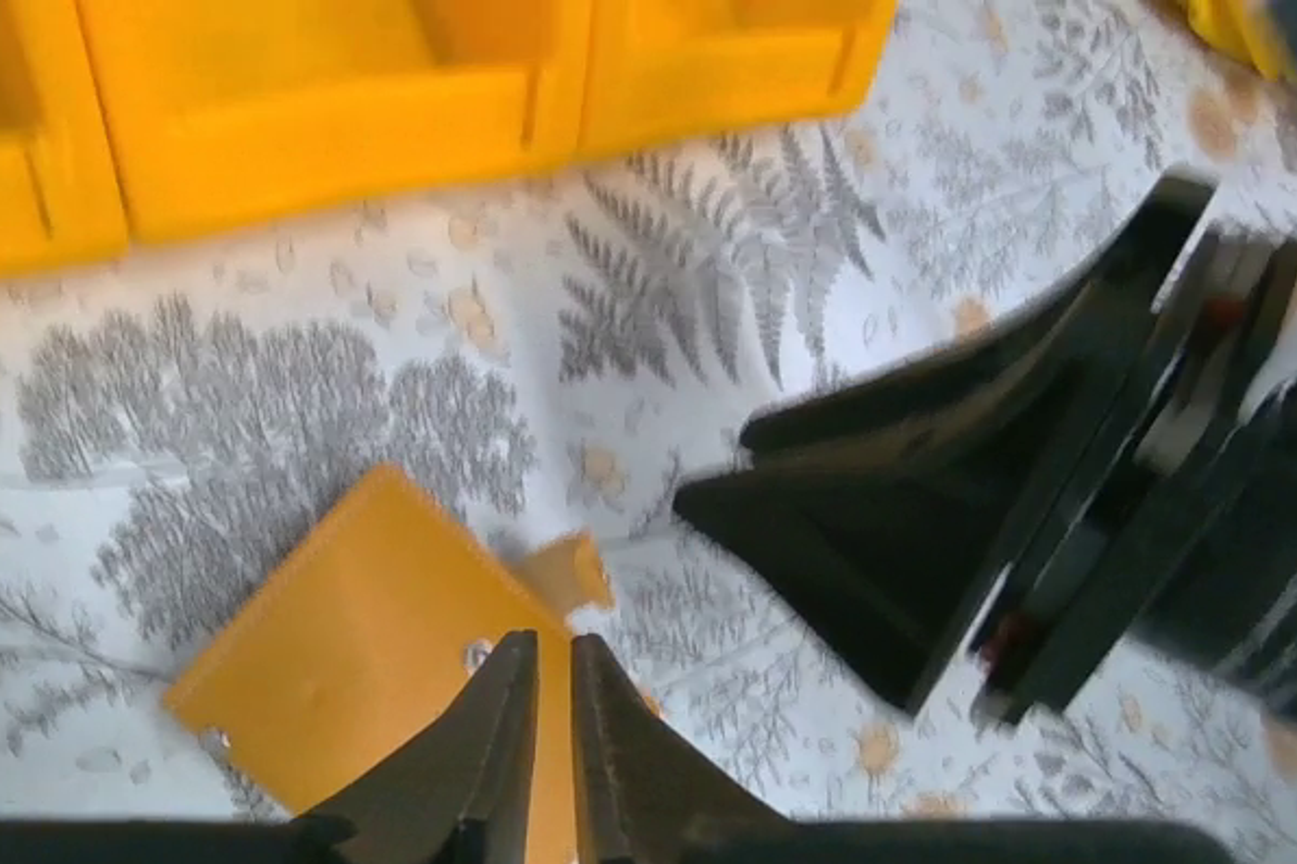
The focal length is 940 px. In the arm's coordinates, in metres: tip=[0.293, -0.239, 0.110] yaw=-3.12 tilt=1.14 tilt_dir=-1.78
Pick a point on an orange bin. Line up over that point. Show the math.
Orange bin: pixel (283, 103)
Where the gripper would land: (378, 682)
Offset right in the picture ≈ -0.040 m
Offset up in the picture ≈ 0.124 m
Picture right, in the arm's axes = (cos(yaw), sin(yaw)) = (cos(-3.12), sin(-3.12)) = (-1.000, -0.022)
Picture up, in the arm's axes = (-sin(yaw), cos(yaw)) = (0.022, -1.000)
Move = offset right × picture right + offset up × picture up = -0.040 × (-1.000, -0.022) + 0.124 × (0.022, -1.000) = (0.043, -0.123) m
Target = tip + move = (0.293, -0.239) + (0.043, -0.123) = (0.336, -0.362) m
Length of the move = √(0.043² + (-0.123)²) = 0.130 m
Lined up to begin with (within 0.02 m)? 0.130 ≥ 0.02, so no
